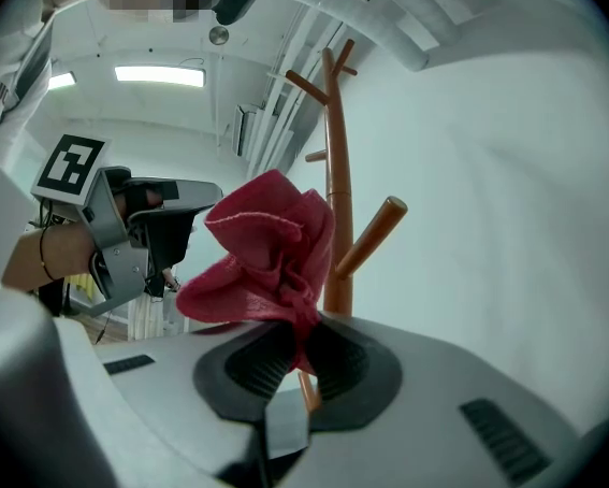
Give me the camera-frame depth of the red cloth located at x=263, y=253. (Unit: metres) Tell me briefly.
0.097 m or so.

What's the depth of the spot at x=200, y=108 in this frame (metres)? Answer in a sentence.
That's 1.814 m.

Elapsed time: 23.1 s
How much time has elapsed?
23.1 s

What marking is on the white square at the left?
A black-and-white fiducial marker pattern

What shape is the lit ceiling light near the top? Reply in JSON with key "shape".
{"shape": "rectangular"}

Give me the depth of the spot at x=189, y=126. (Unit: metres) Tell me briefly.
Looks like 2.146 m.

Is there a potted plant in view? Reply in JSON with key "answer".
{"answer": "no"}

